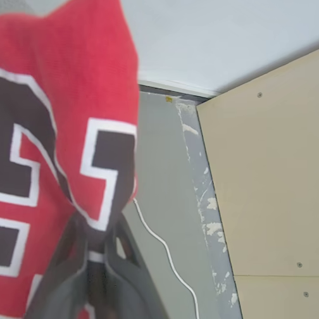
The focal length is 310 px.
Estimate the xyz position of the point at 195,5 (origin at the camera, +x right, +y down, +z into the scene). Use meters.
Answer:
(0.057, -0.258, 0.591)

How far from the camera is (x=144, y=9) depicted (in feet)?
1.877

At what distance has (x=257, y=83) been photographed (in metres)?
0.865

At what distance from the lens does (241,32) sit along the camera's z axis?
2.241 ft

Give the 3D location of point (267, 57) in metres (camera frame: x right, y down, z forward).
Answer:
(0.236, -0.224, 0.787)

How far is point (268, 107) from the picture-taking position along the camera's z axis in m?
0.845

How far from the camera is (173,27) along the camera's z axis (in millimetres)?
632

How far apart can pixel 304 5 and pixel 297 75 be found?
18.8 cm

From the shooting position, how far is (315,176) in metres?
0.738

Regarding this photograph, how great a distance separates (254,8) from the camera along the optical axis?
627 mm

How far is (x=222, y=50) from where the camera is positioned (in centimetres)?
73.1

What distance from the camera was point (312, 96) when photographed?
2.524ft

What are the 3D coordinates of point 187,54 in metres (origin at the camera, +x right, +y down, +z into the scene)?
(0.055, -0.219, 0.724)
